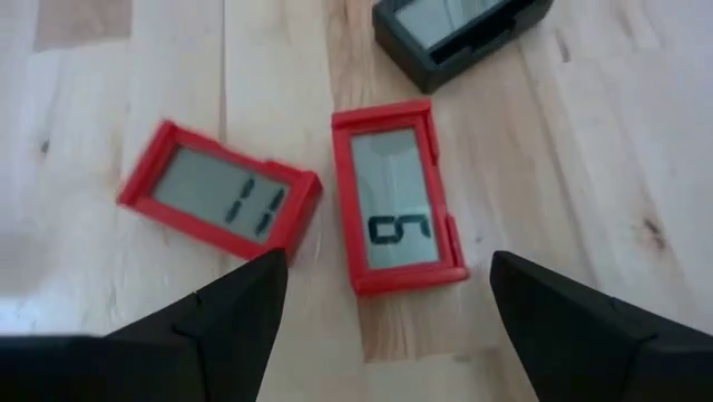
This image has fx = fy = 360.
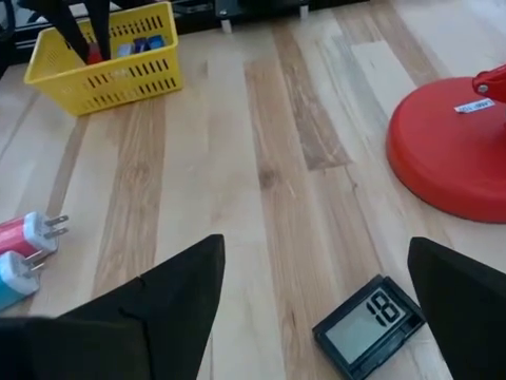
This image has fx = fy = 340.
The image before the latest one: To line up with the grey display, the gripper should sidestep left.
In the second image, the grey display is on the right.
